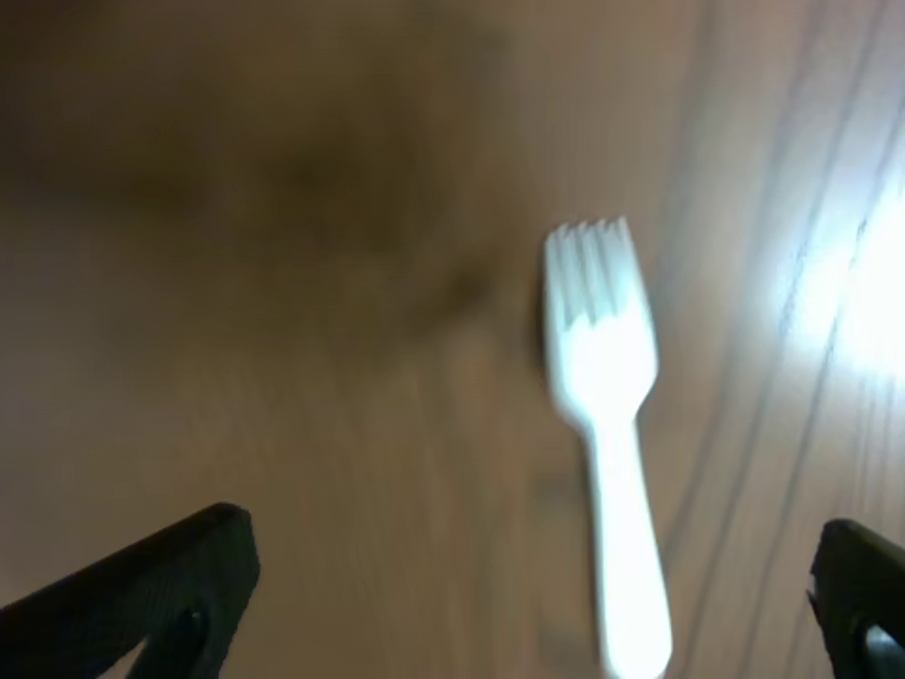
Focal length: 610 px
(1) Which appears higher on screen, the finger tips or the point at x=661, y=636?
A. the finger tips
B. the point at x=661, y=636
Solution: A.
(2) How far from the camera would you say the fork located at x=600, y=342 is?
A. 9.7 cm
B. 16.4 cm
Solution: B.
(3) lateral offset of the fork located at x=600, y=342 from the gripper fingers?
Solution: right by 1.8 cm
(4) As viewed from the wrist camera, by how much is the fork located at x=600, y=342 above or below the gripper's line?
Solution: up by 0.2 cm
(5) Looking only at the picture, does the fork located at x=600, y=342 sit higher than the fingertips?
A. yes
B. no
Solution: A.
